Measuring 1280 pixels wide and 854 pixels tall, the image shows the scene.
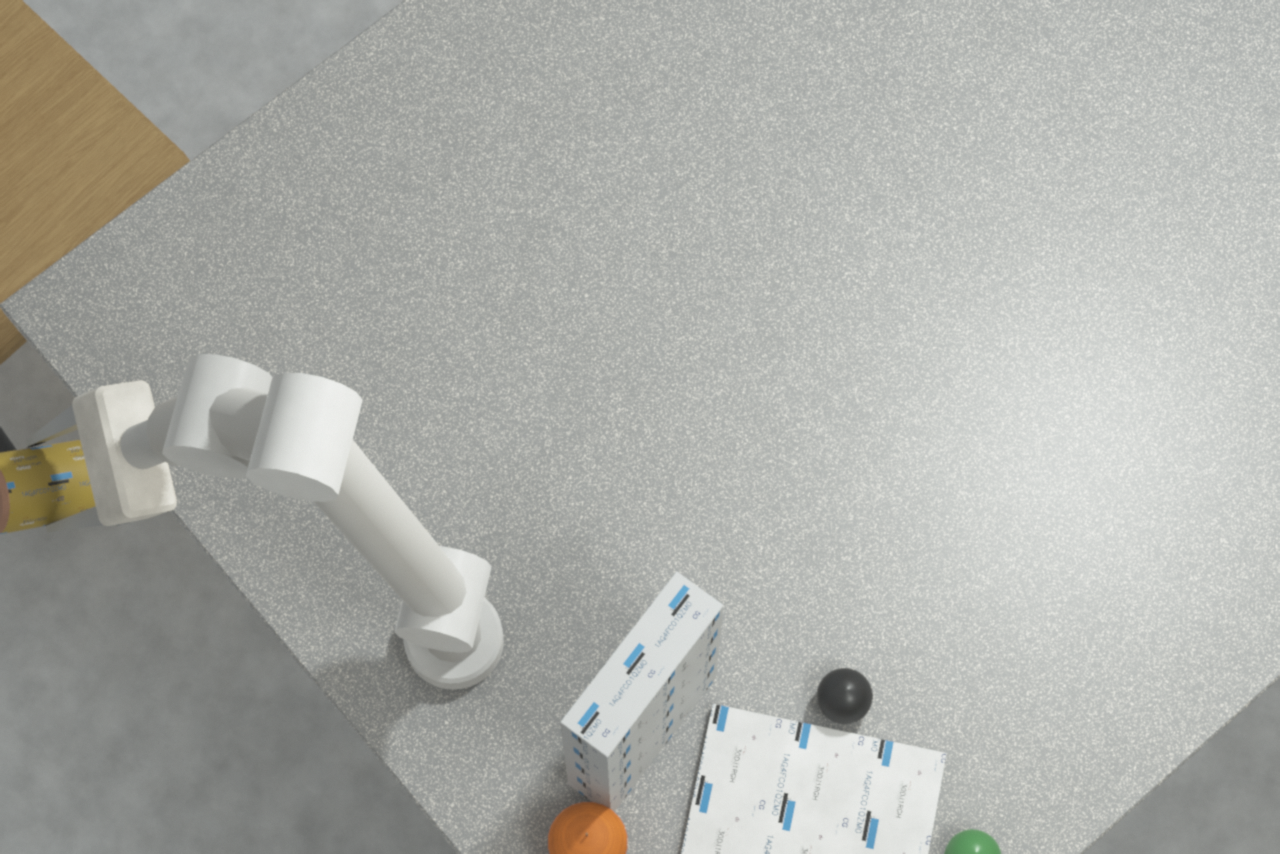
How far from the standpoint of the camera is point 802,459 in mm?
2826

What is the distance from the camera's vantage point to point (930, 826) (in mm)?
2687

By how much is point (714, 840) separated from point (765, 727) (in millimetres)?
126

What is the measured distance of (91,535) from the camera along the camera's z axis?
3.778 meters

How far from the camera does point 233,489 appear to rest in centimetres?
281.6

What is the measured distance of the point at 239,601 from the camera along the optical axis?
374.7 cm

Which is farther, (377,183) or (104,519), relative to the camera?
(377,183)

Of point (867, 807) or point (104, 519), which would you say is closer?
point (104, 519)

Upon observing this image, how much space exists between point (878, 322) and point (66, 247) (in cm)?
112.7

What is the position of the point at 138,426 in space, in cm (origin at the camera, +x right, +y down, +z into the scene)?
(-43.6, 0.0, 235.0)

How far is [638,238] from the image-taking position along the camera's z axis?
2.907 metres

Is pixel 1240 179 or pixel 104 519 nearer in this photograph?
pixel 104 519

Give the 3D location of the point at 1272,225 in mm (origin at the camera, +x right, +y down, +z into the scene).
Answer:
(681, -217, 2910)

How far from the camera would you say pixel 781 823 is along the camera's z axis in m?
2.688

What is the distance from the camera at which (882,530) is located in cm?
280.1

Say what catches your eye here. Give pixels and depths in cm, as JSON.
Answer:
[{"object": "box", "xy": [642, 693], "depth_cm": 245.3}]

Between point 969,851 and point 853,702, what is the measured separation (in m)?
0.185

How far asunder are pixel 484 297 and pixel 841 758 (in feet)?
2.042
